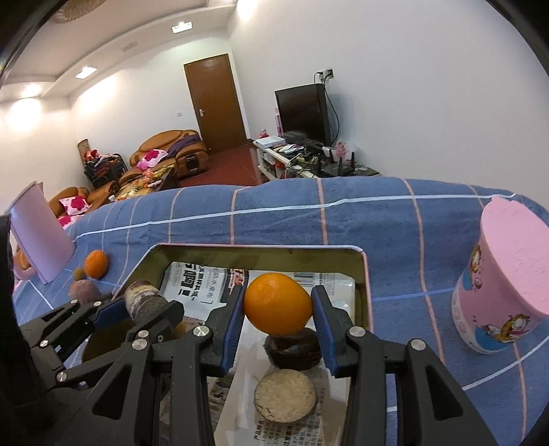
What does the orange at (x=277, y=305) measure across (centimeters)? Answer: 3.7 cm
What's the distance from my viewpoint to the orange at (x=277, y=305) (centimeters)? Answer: 10.3 cm
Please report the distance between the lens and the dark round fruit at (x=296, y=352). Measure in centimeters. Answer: 10.8 cm
